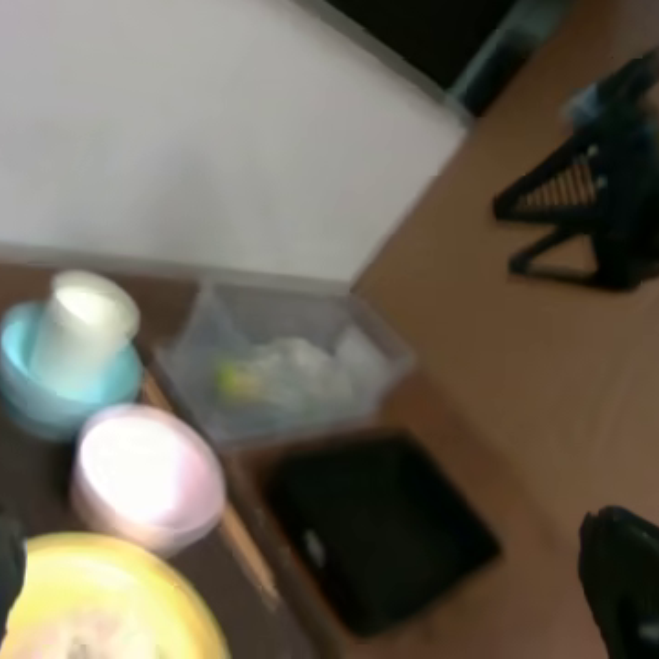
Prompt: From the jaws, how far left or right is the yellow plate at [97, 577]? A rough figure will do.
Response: Left: 14 centimetres.

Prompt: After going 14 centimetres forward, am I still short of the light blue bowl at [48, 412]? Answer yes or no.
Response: Yes.

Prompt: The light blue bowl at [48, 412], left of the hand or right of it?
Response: Left.

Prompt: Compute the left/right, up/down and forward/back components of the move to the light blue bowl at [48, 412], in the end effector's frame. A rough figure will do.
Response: Left: 20 centimetres, then down: 20 centimetres, then forward: 33 centimetres.

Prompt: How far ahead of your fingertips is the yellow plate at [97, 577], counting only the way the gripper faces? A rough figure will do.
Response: 22 centimetres.

